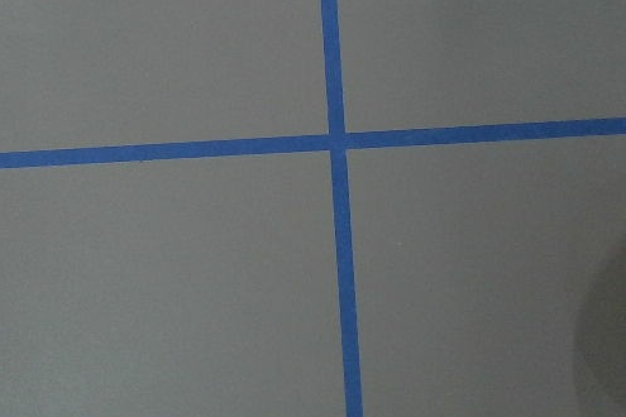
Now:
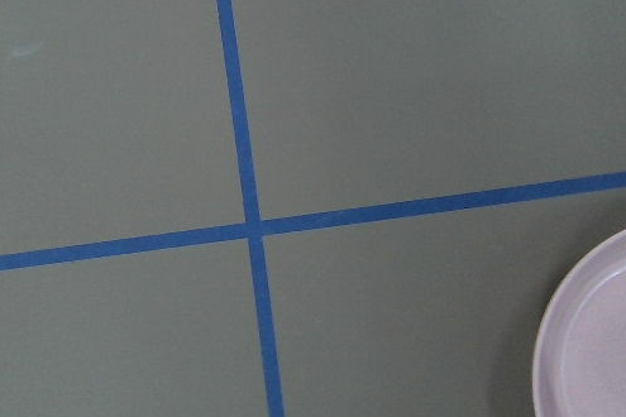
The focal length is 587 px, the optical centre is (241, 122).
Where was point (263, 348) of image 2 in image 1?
[338, 265]
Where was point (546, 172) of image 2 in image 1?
out of view
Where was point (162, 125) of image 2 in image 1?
[245, 23]
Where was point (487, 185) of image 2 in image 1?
[596, 113]
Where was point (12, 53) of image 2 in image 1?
out of view
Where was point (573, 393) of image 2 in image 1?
out of view
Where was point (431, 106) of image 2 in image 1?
[544, 23]
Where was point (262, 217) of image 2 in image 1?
[347, 130]
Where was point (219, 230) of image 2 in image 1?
[299, 140]
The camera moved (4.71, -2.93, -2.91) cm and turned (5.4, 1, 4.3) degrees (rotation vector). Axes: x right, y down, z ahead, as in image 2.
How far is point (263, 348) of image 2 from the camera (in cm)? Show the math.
In image 1: (338, 265)
Lens distortion: small
Without the rotation = (338, 265) rotated by (-5.4, -1, -4.3) degrees = (343, 317)
Disparity in x = 343 − 263 = 80 px
Pixels from centre = 343 − 241 = 102 px
Depth = (focal length × move right − pixels from centre × move ahead) / disparity = (587 × 4.71 − 102 × (-2.91)) / 80 = (2764.77 − (-296.82)) / 80 = 3061.59 / 80 = 38.3 cm
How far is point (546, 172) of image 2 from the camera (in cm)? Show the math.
In image 1: out of view, so can't triangulate
Depth ≈ 38.8 cm
